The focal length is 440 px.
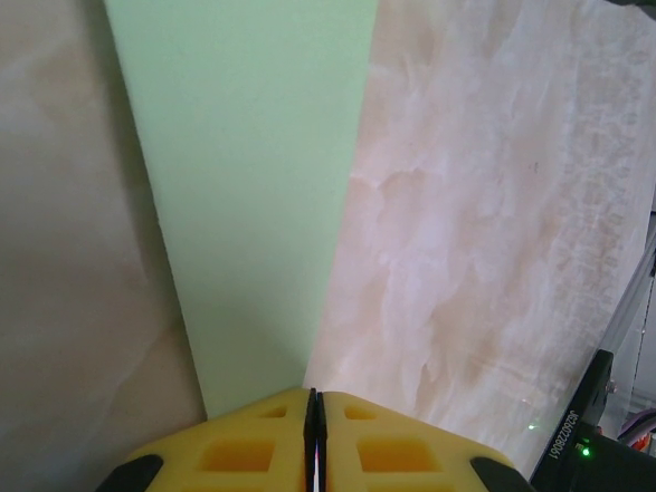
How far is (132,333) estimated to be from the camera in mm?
64

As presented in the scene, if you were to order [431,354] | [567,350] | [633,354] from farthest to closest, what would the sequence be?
[633,354]
[567,350]
[431,354]

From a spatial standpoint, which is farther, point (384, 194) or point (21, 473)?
point (384, 194)

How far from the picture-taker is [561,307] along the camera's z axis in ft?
0.805

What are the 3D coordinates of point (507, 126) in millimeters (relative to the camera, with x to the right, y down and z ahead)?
(59, -39, 146)

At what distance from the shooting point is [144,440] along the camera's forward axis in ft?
0.227

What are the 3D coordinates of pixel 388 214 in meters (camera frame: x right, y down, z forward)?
(0.014, -0.007, 0.106)

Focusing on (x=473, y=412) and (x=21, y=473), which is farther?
(x=473, y=412)

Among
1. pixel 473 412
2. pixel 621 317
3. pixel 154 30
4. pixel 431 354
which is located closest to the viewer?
pixel 154 30

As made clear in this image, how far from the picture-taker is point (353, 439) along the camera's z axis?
2.72 inches

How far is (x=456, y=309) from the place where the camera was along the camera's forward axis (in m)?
0.145

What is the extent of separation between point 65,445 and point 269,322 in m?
0.036

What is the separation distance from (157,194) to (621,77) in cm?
26.8

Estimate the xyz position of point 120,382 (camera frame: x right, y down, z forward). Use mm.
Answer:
(-31, 20, 64)

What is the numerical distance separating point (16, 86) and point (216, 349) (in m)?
0.047

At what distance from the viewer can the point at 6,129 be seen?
0.048 m

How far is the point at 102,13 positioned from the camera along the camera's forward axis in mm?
53

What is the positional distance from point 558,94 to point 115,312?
0.588ft

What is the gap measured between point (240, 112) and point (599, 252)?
294 mm

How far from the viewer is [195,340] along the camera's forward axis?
71 millimetres

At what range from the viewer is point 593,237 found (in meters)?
0.267

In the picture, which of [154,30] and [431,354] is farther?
[431,354]

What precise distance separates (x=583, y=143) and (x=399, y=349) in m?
0.157
